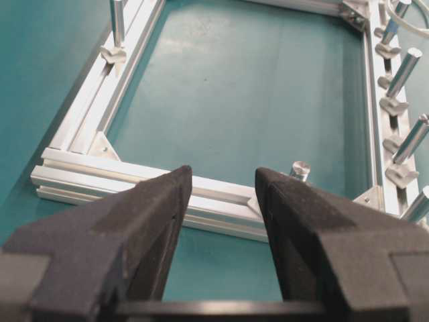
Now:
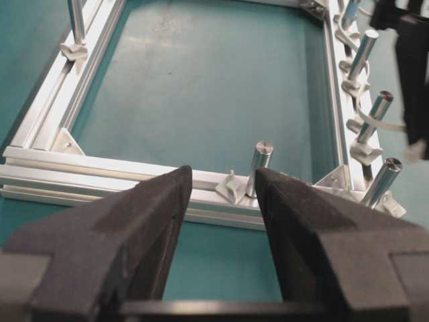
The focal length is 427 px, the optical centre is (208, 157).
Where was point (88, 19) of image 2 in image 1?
[128, 20]
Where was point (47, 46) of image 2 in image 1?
[87, 46]
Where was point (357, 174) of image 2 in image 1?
[391, 196]
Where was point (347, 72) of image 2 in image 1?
[386, 89]
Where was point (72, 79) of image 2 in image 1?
[110, 83]
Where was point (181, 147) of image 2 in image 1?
[214, 156]
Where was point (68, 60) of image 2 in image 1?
[107, 62]
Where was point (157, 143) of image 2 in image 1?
[190, 151]
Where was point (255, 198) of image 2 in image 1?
hidden
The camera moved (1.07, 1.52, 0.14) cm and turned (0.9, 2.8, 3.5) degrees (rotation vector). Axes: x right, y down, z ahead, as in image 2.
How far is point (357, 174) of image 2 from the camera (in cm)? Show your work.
In image 1: (391, 196)
Lens distortion: small
With the camera's turn undone = (391, 196) rotated by (-0.9, -2.8, -3.5) degrees = (369, 192)
Parallax in y = 192 - 174 = 18 px
Pixels from centre = 192 - 157 = 35 px
Depth = (focal length * move down - pixels from centre * move ahead) / parallax = (427 * 1.52 - 35 * 0.14) / 18 = (649.04 - 4.9) / 18 = 644.14 / 18 = 35.8 cm
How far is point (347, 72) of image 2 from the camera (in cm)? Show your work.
In image 1: (386, 89)
Lens distortion: small
With the camera's turn undone = (386, 89) rotated by (-0.9, -2.8, -3.5) degrees = (357, 87)
Parallax in y = 87 - 72 = 15 px
Pixels from centre = 87 - 157 = -70 px
Depth = (focal length * move down - pixels from centre * move ahead) / parallax = (427 * 1.52 - (-70) * 0.14) / 15 = (649.04 - (-9.8)) / 15 = 658.84 / 15 = 43.9 cm
